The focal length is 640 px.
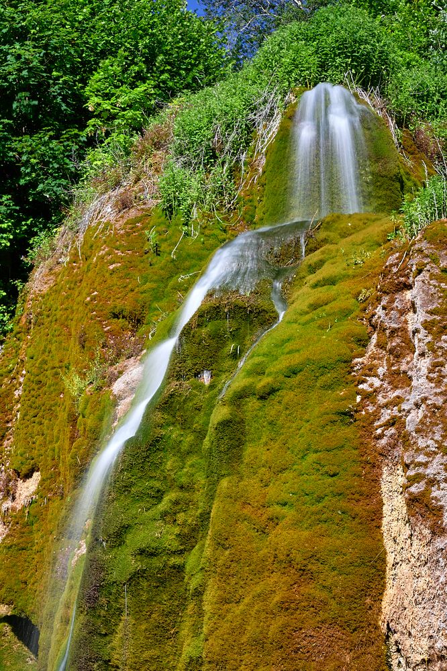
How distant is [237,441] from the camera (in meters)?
5.11

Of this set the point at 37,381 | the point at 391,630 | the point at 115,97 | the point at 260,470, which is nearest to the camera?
the point at 391,630

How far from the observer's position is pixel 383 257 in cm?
524

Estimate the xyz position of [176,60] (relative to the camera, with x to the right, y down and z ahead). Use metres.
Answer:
(-1.09, -6.34, 14.77)

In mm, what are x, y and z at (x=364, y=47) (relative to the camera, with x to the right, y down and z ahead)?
(2396, -4900, 10930)

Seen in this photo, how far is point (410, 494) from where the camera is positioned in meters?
3.83

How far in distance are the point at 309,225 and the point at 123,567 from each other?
417 cm

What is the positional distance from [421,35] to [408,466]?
1341 cm

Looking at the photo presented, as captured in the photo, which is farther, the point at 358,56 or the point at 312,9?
the point at 312,9

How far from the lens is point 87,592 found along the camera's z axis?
5.26m

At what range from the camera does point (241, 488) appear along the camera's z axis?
15.8 feet

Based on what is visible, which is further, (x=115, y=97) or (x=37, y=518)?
(x=115, y=97)

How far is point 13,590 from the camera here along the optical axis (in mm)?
8180

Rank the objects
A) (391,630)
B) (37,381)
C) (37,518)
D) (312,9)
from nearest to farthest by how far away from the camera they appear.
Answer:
1. (391,630)
2. (37,518)
3. (37,381)
4. (312,9)

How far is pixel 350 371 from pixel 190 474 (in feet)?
5.46

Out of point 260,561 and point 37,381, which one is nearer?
point 260,561

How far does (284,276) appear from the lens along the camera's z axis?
6.68 meters

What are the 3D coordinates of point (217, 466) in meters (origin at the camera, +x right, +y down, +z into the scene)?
(-0.05, 1.05, 5.15)

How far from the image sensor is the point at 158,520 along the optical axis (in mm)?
5297

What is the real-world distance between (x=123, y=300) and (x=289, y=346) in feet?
13.9

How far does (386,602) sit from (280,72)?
941 centimetres

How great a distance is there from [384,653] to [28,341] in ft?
27.8

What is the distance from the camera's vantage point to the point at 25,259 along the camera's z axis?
478 inches
